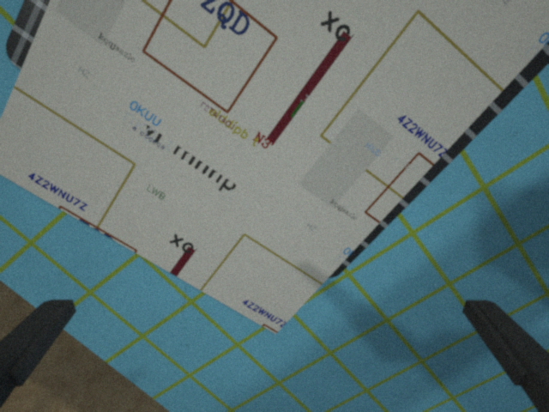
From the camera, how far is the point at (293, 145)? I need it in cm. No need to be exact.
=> 19 centimetres
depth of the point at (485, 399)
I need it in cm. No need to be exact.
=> 27 centimetres
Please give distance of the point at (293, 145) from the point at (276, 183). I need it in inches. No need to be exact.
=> 1 inch
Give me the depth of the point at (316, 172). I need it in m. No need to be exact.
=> 0.20 metres
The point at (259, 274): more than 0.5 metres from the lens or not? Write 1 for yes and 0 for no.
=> 0
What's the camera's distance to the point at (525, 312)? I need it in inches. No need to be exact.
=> 9 inches
